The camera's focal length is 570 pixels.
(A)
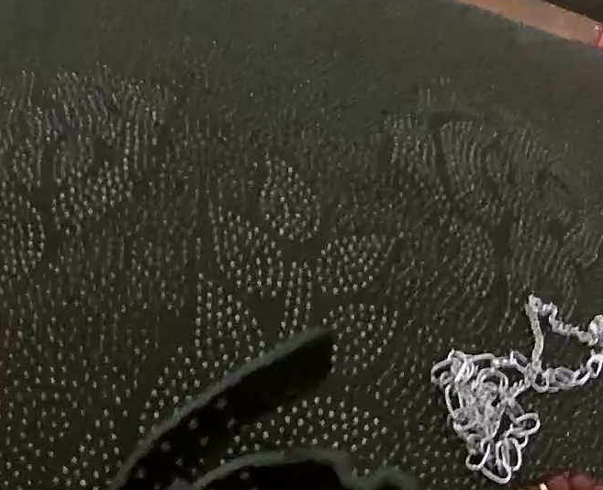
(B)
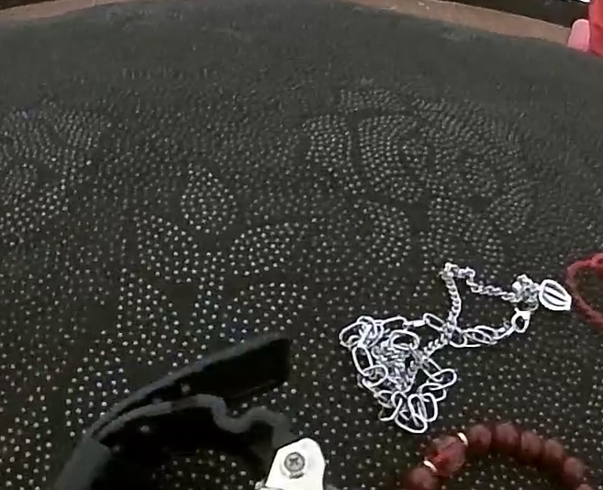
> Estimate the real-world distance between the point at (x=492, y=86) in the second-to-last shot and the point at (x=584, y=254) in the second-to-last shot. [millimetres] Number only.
86
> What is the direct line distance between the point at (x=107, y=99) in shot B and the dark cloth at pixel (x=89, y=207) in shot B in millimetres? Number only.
63
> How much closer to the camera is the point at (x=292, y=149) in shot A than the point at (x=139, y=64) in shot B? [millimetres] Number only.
55
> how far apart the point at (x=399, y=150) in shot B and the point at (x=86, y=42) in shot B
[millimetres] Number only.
152
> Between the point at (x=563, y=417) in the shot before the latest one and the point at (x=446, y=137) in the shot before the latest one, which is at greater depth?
point at (x=446, y=137) in the shot before the latest one
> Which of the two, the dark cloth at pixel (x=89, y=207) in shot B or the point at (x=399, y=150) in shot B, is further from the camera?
point at (x=399, y=150) in shot B
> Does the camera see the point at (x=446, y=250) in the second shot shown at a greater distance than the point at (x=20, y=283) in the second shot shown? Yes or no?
yes
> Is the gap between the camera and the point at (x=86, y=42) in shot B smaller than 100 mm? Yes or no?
no
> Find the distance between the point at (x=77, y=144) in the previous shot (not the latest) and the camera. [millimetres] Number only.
163
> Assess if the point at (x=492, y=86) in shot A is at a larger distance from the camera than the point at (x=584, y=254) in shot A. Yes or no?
yes
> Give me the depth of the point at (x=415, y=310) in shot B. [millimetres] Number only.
160
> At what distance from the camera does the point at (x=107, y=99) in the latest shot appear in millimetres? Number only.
212
